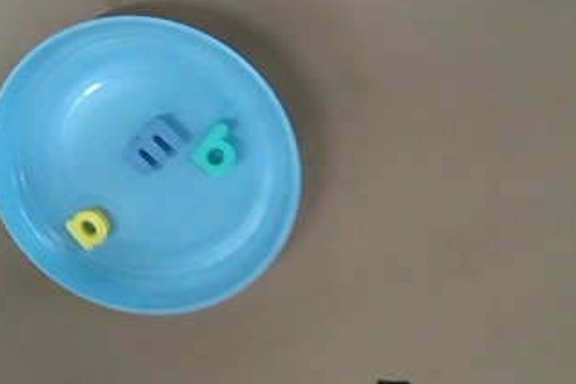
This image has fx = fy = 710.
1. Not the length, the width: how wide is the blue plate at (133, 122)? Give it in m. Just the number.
0.196
